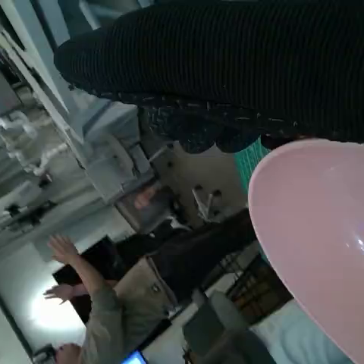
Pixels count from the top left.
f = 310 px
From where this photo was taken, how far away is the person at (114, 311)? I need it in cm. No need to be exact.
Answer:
125 centimeters
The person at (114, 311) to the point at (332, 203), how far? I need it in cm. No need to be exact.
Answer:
124 centimeters
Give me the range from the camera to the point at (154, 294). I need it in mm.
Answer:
1308 millimeters
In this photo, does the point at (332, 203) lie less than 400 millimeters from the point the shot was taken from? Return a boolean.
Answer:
true
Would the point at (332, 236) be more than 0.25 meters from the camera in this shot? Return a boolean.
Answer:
false
